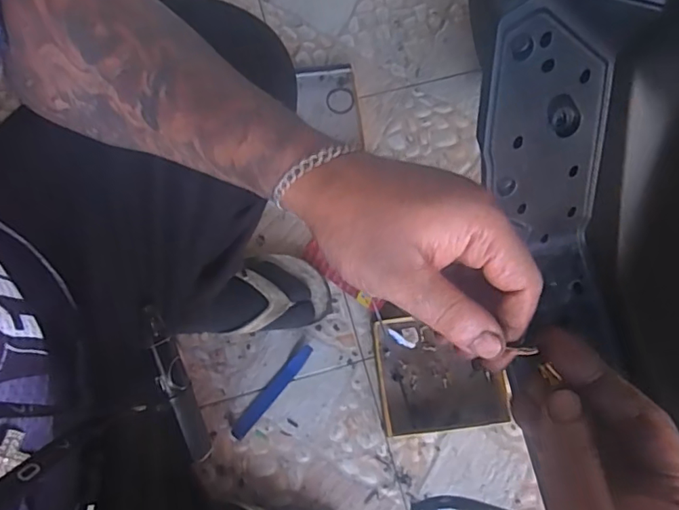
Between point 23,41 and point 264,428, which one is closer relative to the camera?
point 23,41

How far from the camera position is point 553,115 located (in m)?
0.44

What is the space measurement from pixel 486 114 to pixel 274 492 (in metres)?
0.59

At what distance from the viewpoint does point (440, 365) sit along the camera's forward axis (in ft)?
2.58

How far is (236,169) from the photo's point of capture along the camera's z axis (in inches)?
10.68

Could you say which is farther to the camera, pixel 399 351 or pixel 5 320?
pixel 399 351

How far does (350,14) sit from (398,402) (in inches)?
24.98

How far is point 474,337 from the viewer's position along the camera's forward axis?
0.25 metres

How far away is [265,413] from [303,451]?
7.6 cm

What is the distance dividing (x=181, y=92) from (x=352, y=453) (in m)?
0.62

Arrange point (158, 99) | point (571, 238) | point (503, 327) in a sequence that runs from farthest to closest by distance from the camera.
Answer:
1. point (571, 238)
2. point (158, 99)
3. point (503, 327)

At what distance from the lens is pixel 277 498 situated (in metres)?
0.74

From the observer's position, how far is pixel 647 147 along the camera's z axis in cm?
40.8

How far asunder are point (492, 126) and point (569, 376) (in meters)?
0.24

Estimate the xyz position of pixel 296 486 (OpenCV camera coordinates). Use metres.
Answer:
(-0.061, 0.327, 0.745)

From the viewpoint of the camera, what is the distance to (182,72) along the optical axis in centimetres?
27.8

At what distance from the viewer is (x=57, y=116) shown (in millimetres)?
317

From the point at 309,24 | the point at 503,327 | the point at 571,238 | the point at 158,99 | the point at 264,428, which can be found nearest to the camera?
the point at 503,327

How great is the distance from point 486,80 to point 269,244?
495 mm

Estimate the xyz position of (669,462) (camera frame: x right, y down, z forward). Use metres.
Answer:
(0.127, 0.080, 0.205)

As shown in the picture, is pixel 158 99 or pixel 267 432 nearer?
pixel 158 99

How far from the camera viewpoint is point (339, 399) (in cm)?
77.4

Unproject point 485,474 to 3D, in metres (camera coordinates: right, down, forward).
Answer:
(0.209, 0.314, 0.760)
